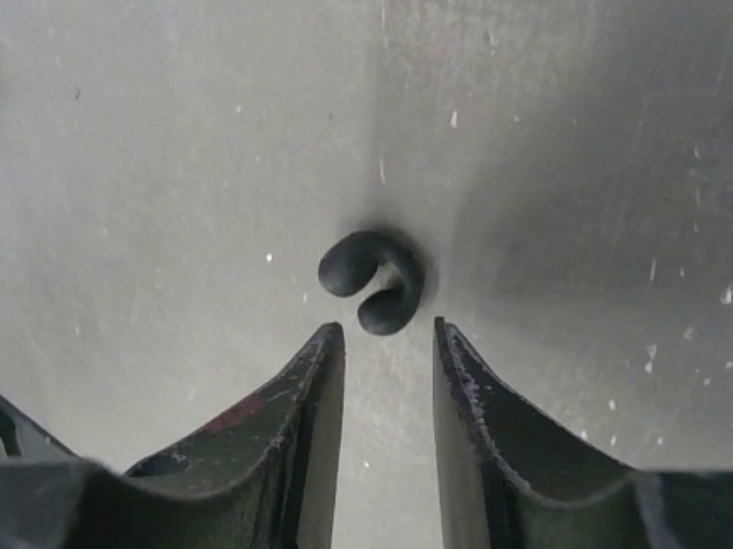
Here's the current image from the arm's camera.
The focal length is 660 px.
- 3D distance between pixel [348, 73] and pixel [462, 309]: 6 cm
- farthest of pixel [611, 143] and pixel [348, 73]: pixel [348, 73]
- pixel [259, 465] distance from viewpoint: 7 cm
